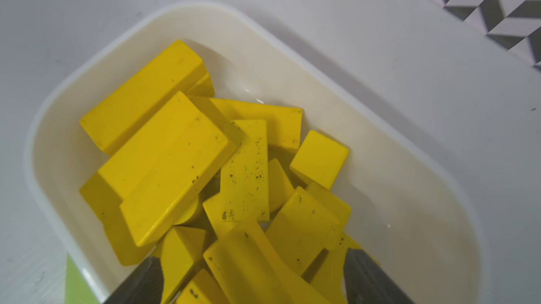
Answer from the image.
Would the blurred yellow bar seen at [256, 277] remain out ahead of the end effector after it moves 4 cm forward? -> no
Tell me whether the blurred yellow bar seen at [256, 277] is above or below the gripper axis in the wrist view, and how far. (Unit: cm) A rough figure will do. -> down by 4
